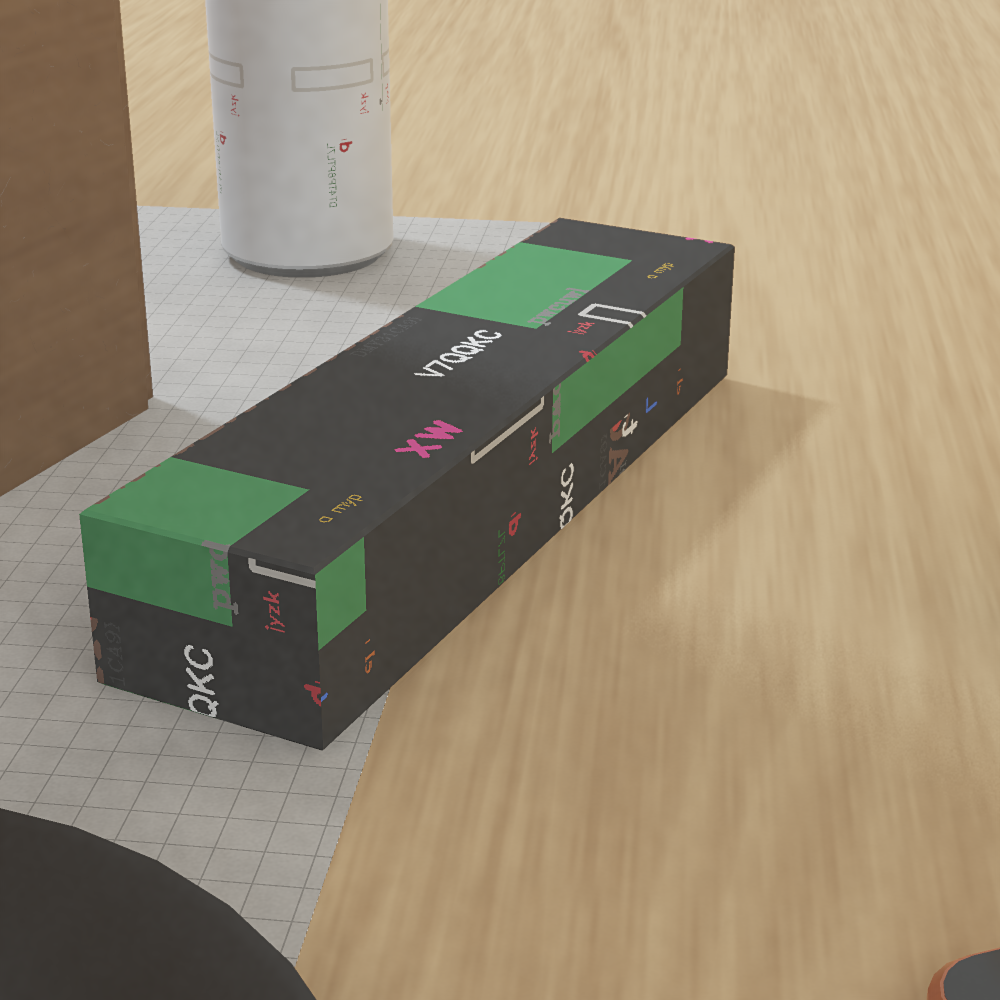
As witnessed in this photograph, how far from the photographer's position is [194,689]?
13.28 inches

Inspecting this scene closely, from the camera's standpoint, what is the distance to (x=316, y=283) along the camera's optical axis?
554mm

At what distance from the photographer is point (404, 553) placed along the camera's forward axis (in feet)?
1.119

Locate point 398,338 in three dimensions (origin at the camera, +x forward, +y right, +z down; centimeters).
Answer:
(41.1, -2.2, -3.6)

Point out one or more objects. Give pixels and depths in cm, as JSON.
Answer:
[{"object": "box", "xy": [400, 480], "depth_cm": 34.5}]

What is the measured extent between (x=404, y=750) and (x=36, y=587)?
0.099m

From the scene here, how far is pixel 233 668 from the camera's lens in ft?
1.085

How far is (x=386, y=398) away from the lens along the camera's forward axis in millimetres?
380

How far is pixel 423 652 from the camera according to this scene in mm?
357

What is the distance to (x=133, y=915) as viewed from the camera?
0.261m

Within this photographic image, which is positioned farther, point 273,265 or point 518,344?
point 273,265

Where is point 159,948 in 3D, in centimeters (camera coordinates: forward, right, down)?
(25.6, -4.7, 6.2)

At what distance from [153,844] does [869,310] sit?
0.303 m

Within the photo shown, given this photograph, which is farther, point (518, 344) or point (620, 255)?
point (620, 255)

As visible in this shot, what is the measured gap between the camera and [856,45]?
85.2 centimetres

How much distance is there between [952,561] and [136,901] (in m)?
0.204

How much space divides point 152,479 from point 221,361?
15.6 cm

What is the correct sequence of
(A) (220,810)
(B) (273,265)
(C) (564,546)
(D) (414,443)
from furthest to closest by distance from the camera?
(B) (273,265), (C) (564,546), (D) (414,443), (A) (220,810)
